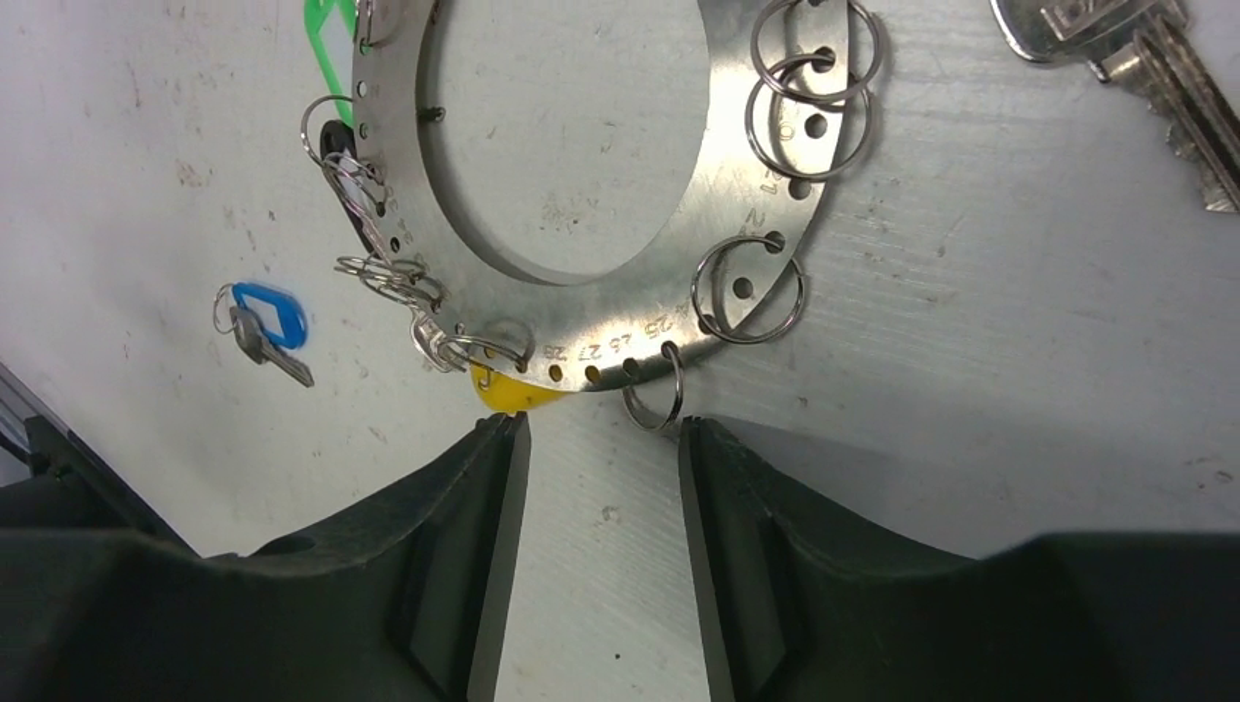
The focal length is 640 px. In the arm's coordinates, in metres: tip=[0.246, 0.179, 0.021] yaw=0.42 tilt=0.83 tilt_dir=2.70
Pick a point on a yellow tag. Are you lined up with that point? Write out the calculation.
Yellow tag: pixel (505, 394)
Spot straight below the gripper: (634, 410)
Gap right in the picture ≈ -0.040 m
Gap up in the picture ≈ -0.003 m
Picture right, in the arm's axes = (cos(yaw), sin(yaw)) = (cos(0.42), sin(0.42)) = (0.913, 0.408)
Picture up, in the arm's axes = (-sin(yaw), cos(yaw)) = (-0.408, 0.913)
Move = gap right · picture right + gap up · picture up = -0.040 · (0.913, 0.408) + (-0.003) · (-0.408, 0.913) = (-0.035, -0.019) m
Target = tip + move = (0.246, 0.179) + (-0.035, -0.019) = (0.211, 0.160) m
Length of the move = √((-0.035)² + (-0.019)²) = 0.040 m
Lined up (within 0.02 m)? 0.040 ≥ 0.02, so no
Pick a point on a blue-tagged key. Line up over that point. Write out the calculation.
Blue-tagged key: pixel (277, 307)
Spot straight below the gripper: (634, 410)
Gap right in the picture ≈ -0.160 m
Gap up in the picture ≈ 0.007 m
Picture right, in the arm's axes = (cos(yaw), sin(yaw)) = (cos(0.42), sin(0.42)) = (0.913, 0.408)
Picture up, in the arm's axes = (-sin(yaw), cos(yaw)) = (-0.408, 0.913)
Move = gap right · picture right + gap up · picture up = -0.160 · (0.913, 0.408) + 0.007 · (-0.408, 0.913) = (-0.149, -0.059) m
Target = tip + move = (0.246, 0.179) + (-0.149, -0.059) = (0.097, 0.120) m
Length of the move = √((-0.149)² + (-0.059)²) = 0.160 m
Already lined up (within 0.02 m)? 0.160 ≥ 0.02, so no
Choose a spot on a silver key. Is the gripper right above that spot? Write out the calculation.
Silver key: pixel (256, 344)
Spot straight below the gripper: (634, 410)
Gap right in the picture ≈ -0.184 m
Gap up in the picture ≈ -0.012 m (as if seen from straight overhead; perspective puts the point's pixel above the landing spot)
Picture right, in the arm's axes = (cos(yaw), sin(yaw)) = (cos(0.42), sin(0.42)) = (0.913, 0.408)
Picture up, in the arm's axes = (-sin(yaw), cos(yaw)) = (-0.408, 0.913)
Move = gap right · picture right + gap up · picture up = -0.184 · (0.913, 0.408) + (-0.012) · (-0.408, 0.913) = (-0.163, -0.086) m
Target = tip + move = (0.246, 0.179) + (-0.163, -0.086) = (0.083, 0.093) m
Length of the move = √((-0.163)² + (-0.086)²) = 0.184 m
Lined up (within 0.02 m)? 0.184 ≥ 0.02, so no
